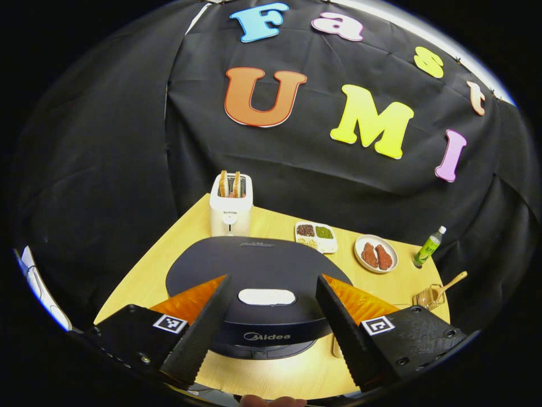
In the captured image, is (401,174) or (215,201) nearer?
(215,201)

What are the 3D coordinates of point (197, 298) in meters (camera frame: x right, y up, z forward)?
(-0.053, -0.076, 0.103)

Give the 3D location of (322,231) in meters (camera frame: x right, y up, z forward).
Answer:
(0.182, -0.114, 0.617)

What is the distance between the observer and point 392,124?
539 mm

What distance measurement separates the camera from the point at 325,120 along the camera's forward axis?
1.965 ft

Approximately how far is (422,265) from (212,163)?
3.389ft

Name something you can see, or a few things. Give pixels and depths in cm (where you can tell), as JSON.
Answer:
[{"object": "chopstick holder", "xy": [429, 297]}, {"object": "worktop", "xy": [283, 376]}, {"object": "wooden spoon", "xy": [449, 285]}, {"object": "rice cooker", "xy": [259, 272]}, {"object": "green bottle", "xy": [429, 247], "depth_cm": 45.1}, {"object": "pale oblong button", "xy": [266, 297]}]

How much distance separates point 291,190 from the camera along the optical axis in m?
0.76

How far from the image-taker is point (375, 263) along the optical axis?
48.2cm

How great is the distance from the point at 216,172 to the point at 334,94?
24.65 inches

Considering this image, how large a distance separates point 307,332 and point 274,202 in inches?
27.30

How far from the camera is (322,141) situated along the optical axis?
2.107 ft

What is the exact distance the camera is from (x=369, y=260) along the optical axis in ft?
1.62

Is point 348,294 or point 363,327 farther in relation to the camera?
point 348,294

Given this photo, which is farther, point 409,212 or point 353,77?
point 409,212

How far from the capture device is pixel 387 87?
0.46 meters

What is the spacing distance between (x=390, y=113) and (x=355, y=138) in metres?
0.21

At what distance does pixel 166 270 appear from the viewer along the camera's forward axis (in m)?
0.39
